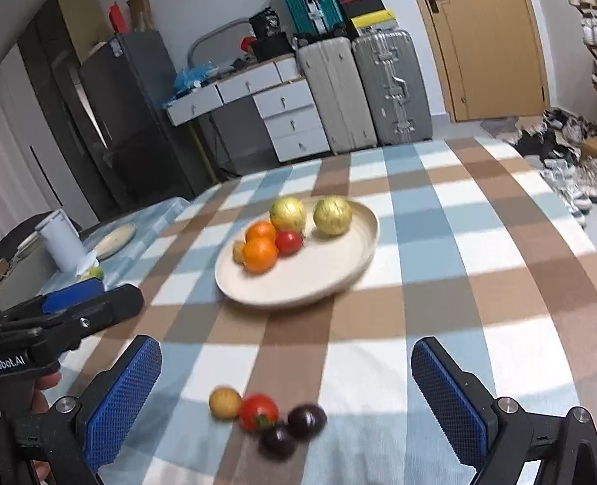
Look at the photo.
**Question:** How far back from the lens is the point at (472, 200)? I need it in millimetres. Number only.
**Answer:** 352

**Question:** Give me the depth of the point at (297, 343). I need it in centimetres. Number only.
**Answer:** 26.0

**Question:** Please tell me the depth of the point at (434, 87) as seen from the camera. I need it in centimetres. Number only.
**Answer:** 190.8

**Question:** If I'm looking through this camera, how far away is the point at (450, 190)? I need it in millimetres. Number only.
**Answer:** 387

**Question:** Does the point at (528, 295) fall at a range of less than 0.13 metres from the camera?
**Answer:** No.

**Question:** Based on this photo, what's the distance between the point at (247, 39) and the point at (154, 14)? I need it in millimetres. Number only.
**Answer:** 995

